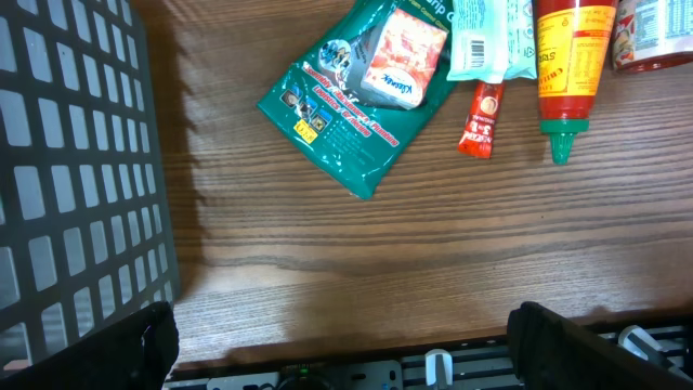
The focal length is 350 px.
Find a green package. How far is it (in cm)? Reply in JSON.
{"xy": [357, 96], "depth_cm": 32.8}
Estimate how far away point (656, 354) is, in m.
0.35
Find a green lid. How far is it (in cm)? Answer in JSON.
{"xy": [561, 129], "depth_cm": 32.3}
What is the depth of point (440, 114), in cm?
35.4
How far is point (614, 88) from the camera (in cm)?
35.2
